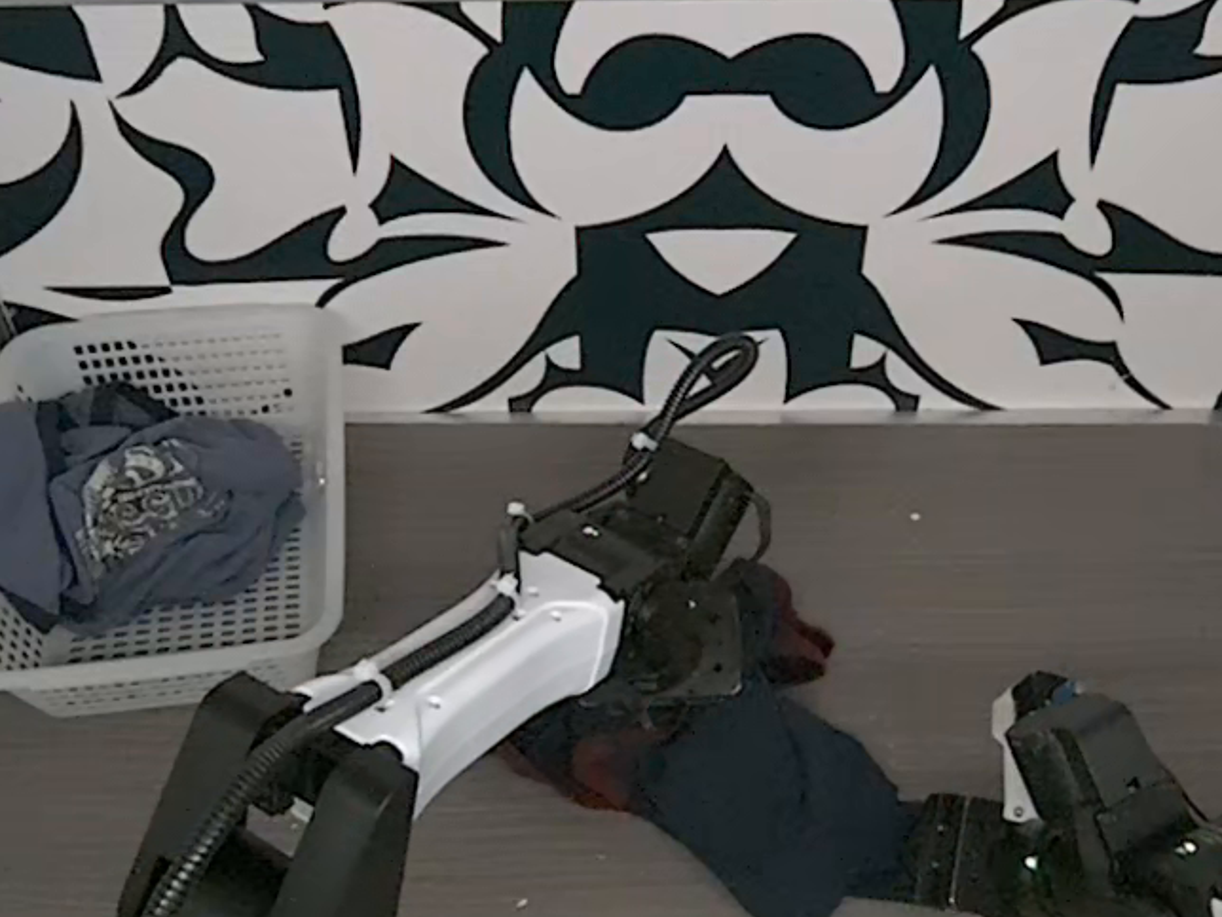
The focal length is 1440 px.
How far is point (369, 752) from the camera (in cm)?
55.5
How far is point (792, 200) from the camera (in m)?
1.12
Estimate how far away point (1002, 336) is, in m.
1.22
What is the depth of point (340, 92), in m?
1.04
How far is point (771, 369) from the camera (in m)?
1.24
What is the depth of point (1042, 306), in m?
1.20
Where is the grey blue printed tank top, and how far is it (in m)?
(111, 507), 1.071 m
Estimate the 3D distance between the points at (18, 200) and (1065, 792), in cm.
89.2
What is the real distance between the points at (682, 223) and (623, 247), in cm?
5.2
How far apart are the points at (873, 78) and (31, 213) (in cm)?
65.6
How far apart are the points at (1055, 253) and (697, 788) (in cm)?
54.0
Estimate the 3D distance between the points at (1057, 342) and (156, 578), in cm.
75.9
